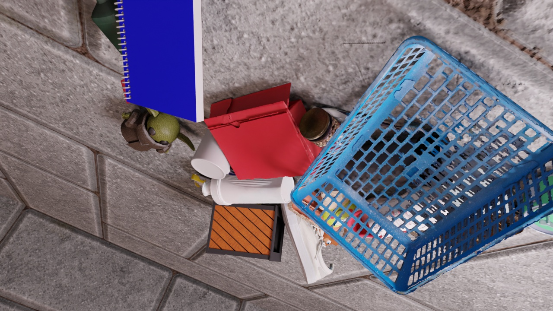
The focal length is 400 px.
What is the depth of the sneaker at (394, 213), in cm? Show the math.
Opposite edges: (353, 213), (437, 220)
Real span parallel to the image plane ≈ 17.3 cm
Span in the image = √((437 - 353)² + (220 - 213)²) = 84 px
Depth = focal length · real span / span in the image = 400 · 17.3 / 84 = 82.4 cm
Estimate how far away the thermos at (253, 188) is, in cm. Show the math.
Opposite edges: (201, 187), (294, 187)
Real span parallel to the image plane ≈ 22.9 cm
Span in the image = 294 - 201 = 93 px
Depth = focal length · real span / span in the image = 400 · 22.9 / 93 = 98.5 cm
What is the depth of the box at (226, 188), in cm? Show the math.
Opposite edges: (191, 178), (270, 180)
Real span parallel to the image plane ≈ 22.5 cm
Span in the image = √((270 - 191)² + (180 - 178)²) = 79 px
Depth = focal length · real span / span in the image = 400 · 22.5 / 79 = 113.9 cm
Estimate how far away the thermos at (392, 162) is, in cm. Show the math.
Opposite edges: (338, 177), (438, 136)
Real span parallel to the image plane ≈ 19.5 cm
Span in the image = √((438 - 338)² + (177 - 136)²) = 108 px
Depth = focal length · real span / span in the image = 400 · 19.5 / 108 = 72.2 cm
